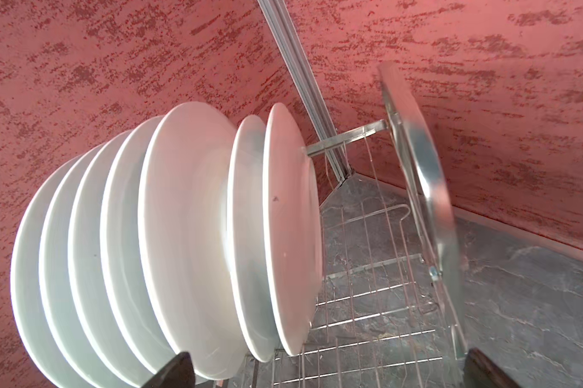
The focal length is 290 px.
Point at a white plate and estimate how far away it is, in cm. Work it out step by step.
Location: (182, 188)
Opposite edges: (183, 103), (197, 373)
Size in the image = √((197 − 183)² + (373 − 103)²) = 270 px
Real size ≈ 15.8 cm
Distance = focal length × real size ÷ size in the image = 290 × 15.8 ÷ 270 = 17.0 cm
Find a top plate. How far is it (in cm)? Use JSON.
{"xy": [134, 313], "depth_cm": 15.5}
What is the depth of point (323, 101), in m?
0.676
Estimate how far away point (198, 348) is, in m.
0.163
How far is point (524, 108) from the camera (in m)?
0.376
